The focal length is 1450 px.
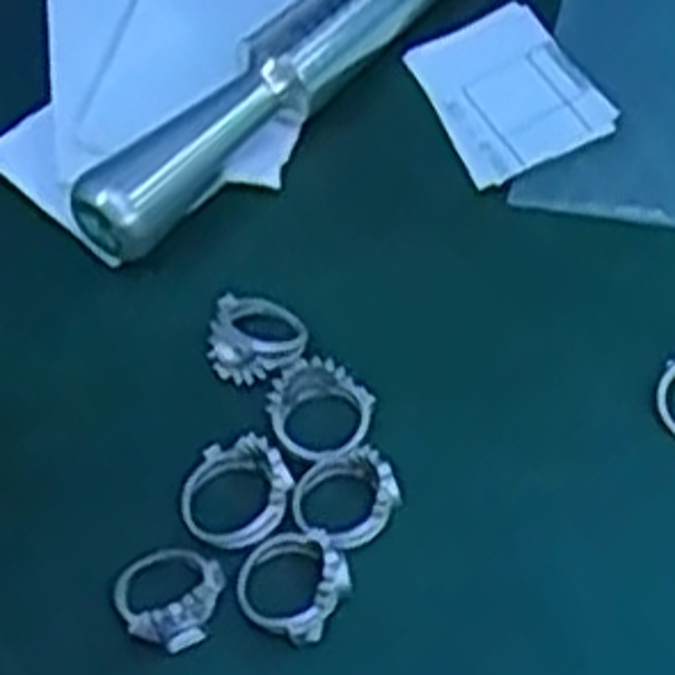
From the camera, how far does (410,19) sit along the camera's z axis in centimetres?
38.4

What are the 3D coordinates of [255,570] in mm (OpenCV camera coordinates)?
(-17, 48, 298)

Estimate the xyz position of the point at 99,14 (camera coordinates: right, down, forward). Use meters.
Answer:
(-0.060, -0.082, 0.389)

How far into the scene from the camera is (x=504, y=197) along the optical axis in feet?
1.154

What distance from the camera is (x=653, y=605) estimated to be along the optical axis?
28.3 cm

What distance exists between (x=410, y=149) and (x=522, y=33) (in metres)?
0.043

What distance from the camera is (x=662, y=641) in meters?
0.279

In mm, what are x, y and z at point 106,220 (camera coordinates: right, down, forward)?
(-52, -26, 340)

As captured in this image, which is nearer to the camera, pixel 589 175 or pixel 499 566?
pixel 499 566

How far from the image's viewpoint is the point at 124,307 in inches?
13.59

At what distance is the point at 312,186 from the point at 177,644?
4.98 inches

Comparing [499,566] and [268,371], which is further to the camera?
[268,371]

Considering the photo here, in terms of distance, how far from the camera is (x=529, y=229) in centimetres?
34.7

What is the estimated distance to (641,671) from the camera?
0.905ft

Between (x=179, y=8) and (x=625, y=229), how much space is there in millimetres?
132

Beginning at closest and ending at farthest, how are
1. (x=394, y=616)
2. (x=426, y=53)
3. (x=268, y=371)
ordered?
1. (x=394, y=616)
2. (x=268, y=371)
3. (x=426, y=53)

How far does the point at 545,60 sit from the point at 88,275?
0.126 meters

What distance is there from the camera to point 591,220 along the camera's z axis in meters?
0.344

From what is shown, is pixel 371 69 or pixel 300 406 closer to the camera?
pixel 300 406

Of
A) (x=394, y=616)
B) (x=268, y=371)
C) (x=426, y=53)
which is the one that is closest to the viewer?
(x=394, y=616)

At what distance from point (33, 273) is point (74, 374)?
26mm

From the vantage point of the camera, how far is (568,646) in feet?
0.922

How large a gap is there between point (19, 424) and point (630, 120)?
0.162m
